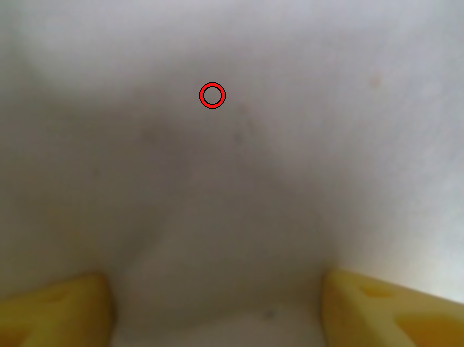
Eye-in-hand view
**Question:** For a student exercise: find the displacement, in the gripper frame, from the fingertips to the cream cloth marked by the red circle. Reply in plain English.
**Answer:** Approximately 0.000 m left, 0.041 m up and 0.015 m forward.

